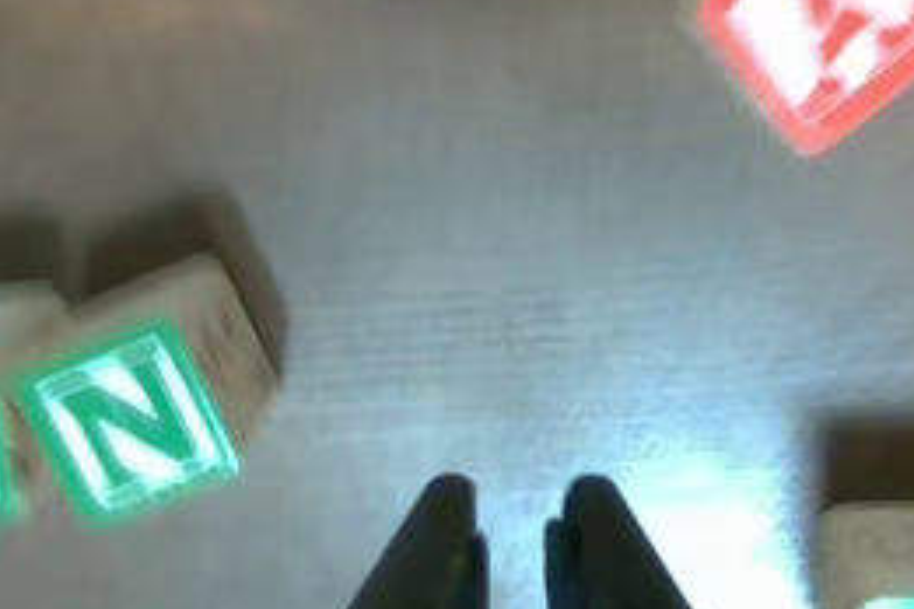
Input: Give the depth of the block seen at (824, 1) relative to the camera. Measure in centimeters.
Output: 16.7 centimeters, roughly.
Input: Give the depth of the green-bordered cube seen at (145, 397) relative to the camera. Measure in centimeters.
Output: 18.2 centimeters, roughly.
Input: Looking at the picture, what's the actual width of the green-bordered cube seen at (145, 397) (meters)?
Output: Best guess: 0.039 meters.
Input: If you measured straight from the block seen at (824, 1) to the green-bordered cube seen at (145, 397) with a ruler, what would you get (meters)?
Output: They're about 0.122 meters apart.
